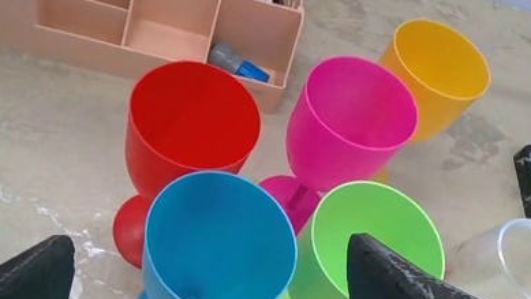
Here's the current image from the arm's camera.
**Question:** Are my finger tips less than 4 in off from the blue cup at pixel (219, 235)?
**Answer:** No.

